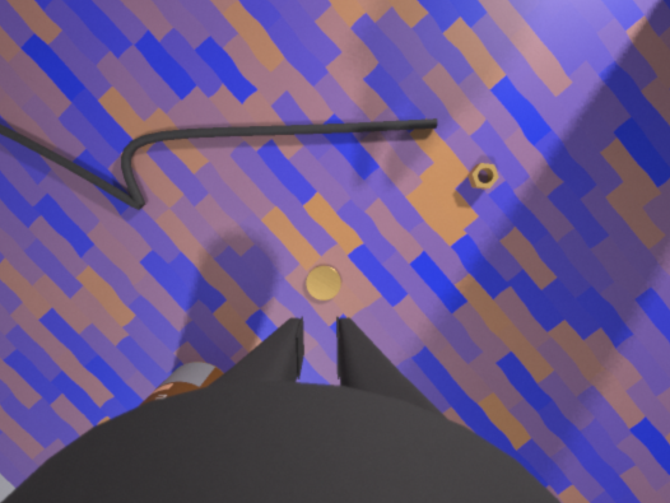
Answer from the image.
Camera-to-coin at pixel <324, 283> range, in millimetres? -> around 240 millimetres
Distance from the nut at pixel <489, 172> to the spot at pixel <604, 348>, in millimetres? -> around 158 millimetres
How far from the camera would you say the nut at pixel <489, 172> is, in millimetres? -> around 229 millimetres
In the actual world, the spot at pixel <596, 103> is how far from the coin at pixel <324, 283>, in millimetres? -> around 227 millimetres
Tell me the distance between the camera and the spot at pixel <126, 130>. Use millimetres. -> around 229 millimetres
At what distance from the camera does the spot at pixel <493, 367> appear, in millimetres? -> around 250 millimetres
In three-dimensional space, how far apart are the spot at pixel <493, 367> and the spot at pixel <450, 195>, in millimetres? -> around 134 millimetres
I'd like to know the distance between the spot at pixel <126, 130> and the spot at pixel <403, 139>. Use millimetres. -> around 199 millimetres
